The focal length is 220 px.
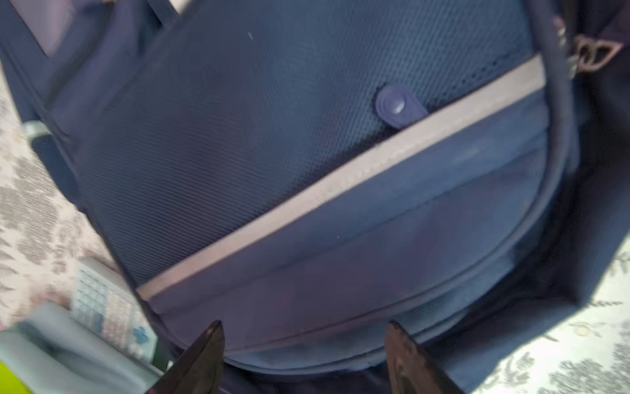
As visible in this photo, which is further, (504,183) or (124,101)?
(124,101)

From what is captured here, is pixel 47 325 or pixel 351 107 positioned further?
pixel 47 325

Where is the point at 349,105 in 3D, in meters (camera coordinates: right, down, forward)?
(0.018, -0.039, 0.092)

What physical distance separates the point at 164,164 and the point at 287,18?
9.9 cm

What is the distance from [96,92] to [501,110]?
0.710 ft

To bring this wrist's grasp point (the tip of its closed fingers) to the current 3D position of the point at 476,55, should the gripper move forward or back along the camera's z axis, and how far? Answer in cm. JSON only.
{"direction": "back", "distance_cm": 1.7}

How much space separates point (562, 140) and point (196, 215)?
16.3 cm

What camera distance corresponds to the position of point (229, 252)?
11.8 centimetres

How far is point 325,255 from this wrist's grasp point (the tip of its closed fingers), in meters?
0.033

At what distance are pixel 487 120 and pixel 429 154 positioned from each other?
2.0 centimetres

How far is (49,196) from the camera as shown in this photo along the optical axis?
10.47 inches

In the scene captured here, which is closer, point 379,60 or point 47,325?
point 379,60

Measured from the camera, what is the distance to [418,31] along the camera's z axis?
0.081m

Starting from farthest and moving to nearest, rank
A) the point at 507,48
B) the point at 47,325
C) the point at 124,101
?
the point at 47,325 > the point at 124,101 > the point at 507,48

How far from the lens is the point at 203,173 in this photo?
12.3cm

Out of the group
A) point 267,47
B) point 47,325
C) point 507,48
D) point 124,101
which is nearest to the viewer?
point 507,48

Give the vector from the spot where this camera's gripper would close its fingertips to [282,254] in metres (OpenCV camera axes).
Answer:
(-0.011, -0.028, 0.016)

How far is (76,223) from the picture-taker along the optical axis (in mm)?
263

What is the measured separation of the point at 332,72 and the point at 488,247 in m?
0.093

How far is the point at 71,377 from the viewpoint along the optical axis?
22.9cm

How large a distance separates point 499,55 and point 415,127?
0.034 meters

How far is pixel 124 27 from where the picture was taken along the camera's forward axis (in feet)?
0.421

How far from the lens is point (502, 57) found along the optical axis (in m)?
0.075

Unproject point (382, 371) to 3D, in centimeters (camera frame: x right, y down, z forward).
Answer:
(4.4, 8.8, 12.6)

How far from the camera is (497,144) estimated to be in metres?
0.079

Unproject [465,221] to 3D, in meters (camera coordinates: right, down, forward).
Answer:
(0.065, 0.006, 0.090)

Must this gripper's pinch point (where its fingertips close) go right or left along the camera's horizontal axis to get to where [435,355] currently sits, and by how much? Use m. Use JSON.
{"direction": "right", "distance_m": 0.064}
